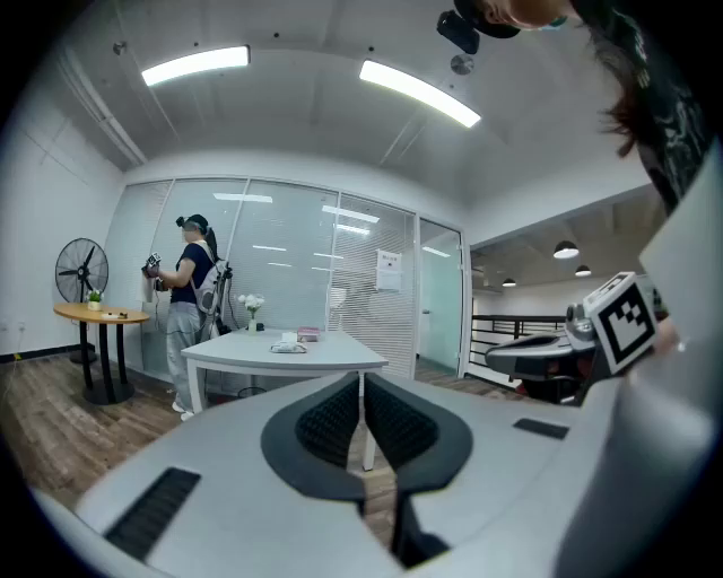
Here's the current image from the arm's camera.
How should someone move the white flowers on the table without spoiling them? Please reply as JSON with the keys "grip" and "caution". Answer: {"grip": "Hold the container they stand in, not the blooms", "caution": "Keep it upright and move it slowly"}
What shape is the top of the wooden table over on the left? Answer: The wooden tabletop is round.
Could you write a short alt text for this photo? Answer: A fisheye view from a gripper in a bright office with glass partitions, where a person wearing a backpack stands near a table.
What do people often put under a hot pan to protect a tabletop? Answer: A trivet or heatproof mat
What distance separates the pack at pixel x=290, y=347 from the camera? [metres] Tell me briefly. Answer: Roughly 0.85 meters.
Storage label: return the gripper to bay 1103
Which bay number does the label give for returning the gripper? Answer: The label says bay 1103.
